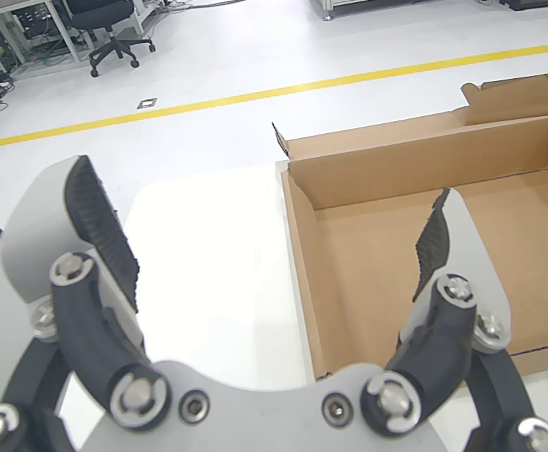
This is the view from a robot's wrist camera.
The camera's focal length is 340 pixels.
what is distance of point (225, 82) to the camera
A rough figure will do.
228 centimetres
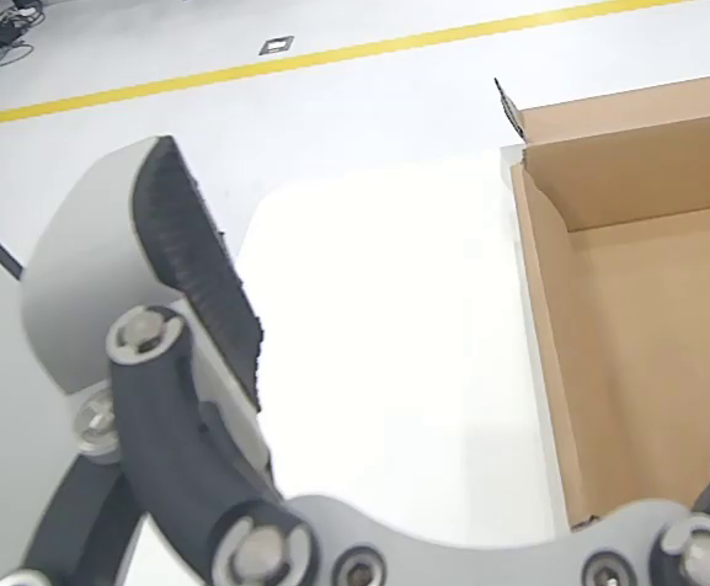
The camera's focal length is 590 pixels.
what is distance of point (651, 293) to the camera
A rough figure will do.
33 centimetres
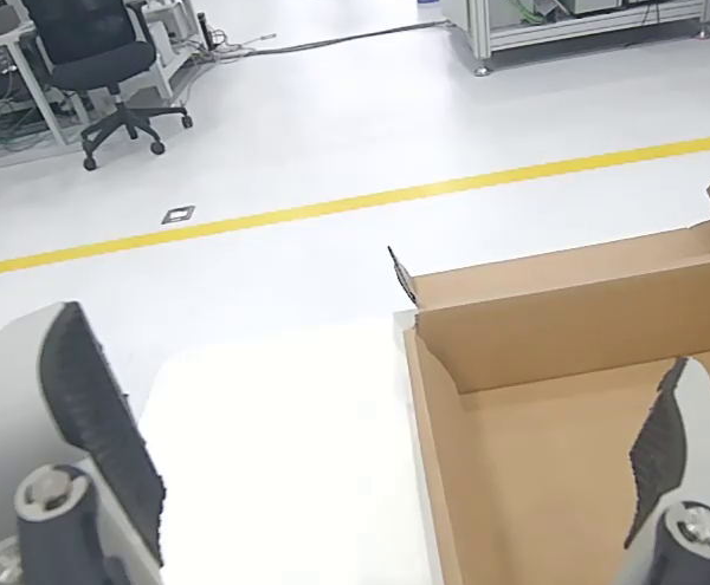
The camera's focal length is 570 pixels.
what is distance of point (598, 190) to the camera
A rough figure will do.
197 centimetres
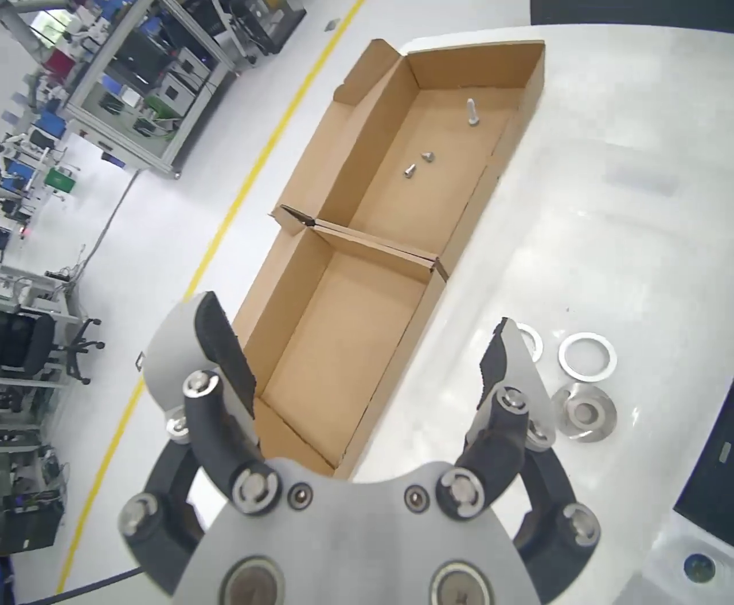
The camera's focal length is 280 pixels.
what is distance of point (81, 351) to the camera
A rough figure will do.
256 centimetres
